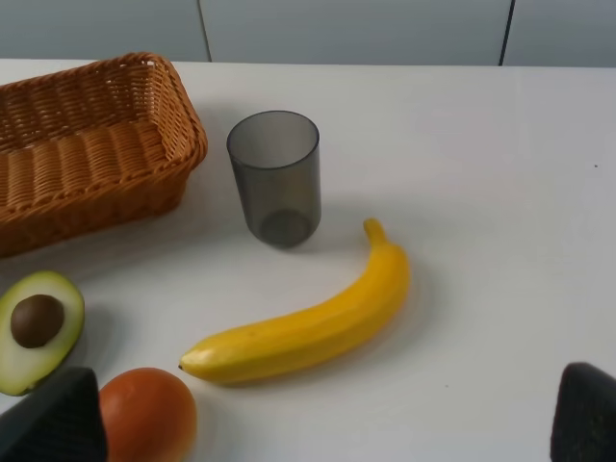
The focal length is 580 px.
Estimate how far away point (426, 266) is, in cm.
46.7
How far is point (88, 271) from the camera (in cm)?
48.5
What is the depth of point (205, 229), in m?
0.509
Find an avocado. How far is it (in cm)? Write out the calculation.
Location: (36, 327)
Edges: (42, 272), (42, 378)
Size in the image = 378 - 272 = 106 px
Physical size ≈ 8.0 cm
Distance from the camera = focal length × physical size / size in the image = 580 × 8.0 / 106 = 43.8 cm
